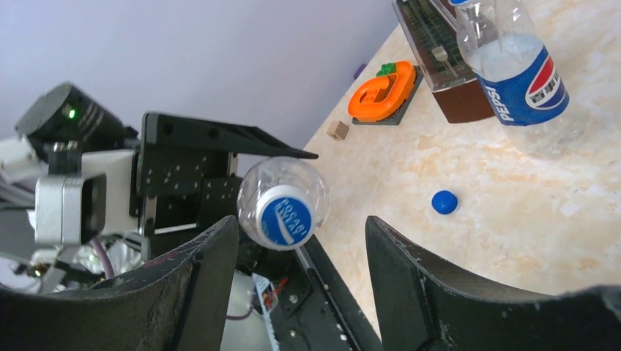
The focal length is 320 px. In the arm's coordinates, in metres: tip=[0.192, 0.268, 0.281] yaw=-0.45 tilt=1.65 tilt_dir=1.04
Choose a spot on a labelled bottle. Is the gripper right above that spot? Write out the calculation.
Labelled bottle: pixel (283, 201)
Going straight down, the gripper lands at: (312, 227)
Offset right in the image ≈ -0.005 m
Offset up in the image ≈ 0.010 m
Image right, in the arm's axes = (cos(yaw), sin(yaw)) = (cos(-0.45), sin(-0.45)) = (0.900, -0.435)
Image up, in the arm's axes = (-sin(yaw), cos(yaw)) = (0.435, 0.900)
Move = offset right * image right + offset up * image up = -0.005 * (0.900, -0.435) + 0.010 * (0.435, 0.900) = (0.000, 0.011) m
Goal = tip + move = (0.192, 0.268) + (0.000, 0.011) = (0.192, 0.279) m
Length of the move = sqrt(0.000^2 + 0.011^2) = 0.011 m
Lined up (within 0.02 m)? 0.011 < 0.02, so yes
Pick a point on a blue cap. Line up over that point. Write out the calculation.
Blue cap: pixel (445, 199)
Going straight down, the gripper lands at: (312, 227)
Offset right in the image ≈ 0.002 m
Offset up in the image ≈ 0.178 m
Image right, in the arm's axes = (cos(yaw), sin(yaw)) = (cos(-0.45), sin(-0.45)) = (0.900, -0.435)
Image up, in the arm's axes = (-sin(yaw), cos(yaw)) = (0.435, 0.900)
Move = offset right * image right + offset up * image up = 0.002 * (0.900, -0.435) + 0.178 * (0.435, 0.900) = (0.079, 0.159) m
Goal = tip + move = (0.192, 0.268) + (0.079, 0.159) = (0.271, 0.427) m
Length of the move = sqrt(0.079^2 + 0.159^2) = 0.178 m
Lined up before the move (within 0.02 m)? 0.178 >= 0.02, so no
